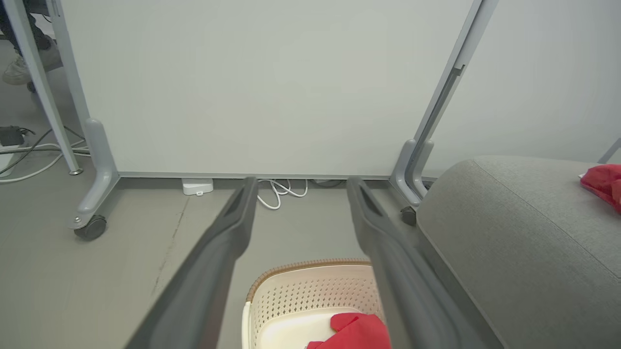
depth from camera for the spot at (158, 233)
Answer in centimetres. 61.9 centimetres
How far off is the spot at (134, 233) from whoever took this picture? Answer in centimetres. 60.7 centimetres
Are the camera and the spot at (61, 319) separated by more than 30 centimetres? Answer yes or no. yes
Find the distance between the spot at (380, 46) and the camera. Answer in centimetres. 63.1 centimetres
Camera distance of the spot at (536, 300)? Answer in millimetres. 362 millimetres
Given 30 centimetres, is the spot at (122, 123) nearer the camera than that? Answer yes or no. no
